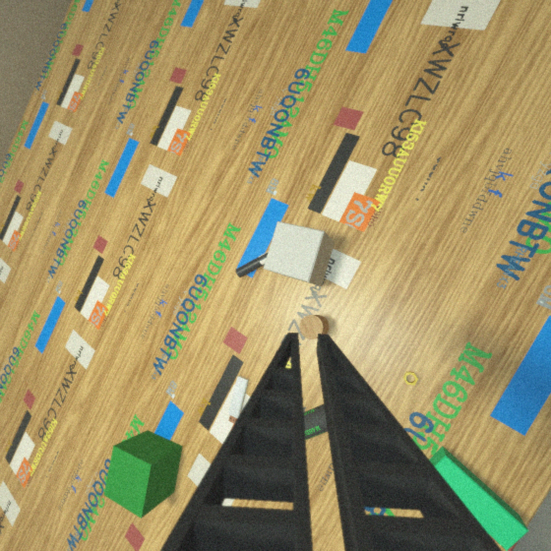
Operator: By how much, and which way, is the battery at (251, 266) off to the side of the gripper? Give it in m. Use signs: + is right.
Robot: -0.04
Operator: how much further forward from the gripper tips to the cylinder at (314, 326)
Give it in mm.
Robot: 127
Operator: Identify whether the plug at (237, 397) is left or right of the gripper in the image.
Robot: left
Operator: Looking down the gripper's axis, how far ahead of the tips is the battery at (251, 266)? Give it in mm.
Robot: 188
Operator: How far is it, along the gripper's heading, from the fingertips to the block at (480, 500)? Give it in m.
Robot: 0.04
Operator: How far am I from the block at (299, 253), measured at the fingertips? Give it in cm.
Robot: 14
